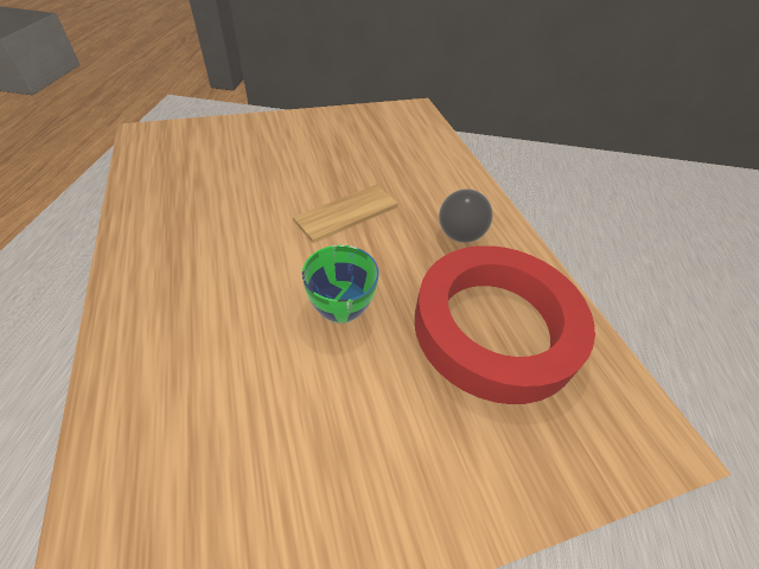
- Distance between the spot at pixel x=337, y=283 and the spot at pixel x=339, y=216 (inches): 3.1
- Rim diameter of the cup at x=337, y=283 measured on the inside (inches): 1.8
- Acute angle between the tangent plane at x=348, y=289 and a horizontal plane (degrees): 0
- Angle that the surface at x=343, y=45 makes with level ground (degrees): 90
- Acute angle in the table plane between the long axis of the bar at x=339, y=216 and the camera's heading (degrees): 50
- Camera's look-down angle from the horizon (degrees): 49
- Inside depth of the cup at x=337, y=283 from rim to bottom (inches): 1.1
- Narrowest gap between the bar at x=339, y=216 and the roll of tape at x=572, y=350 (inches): 3.3
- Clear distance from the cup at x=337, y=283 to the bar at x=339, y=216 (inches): 1.8
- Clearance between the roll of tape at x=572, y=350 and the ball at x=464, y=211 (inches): 0.6
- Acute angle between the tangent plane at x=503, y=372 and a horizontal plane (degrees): 0
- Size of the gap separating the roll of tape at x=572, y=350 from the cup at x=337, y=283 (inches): 1.1
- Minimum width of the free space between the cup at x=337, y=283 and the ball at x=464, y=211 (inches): 3.1
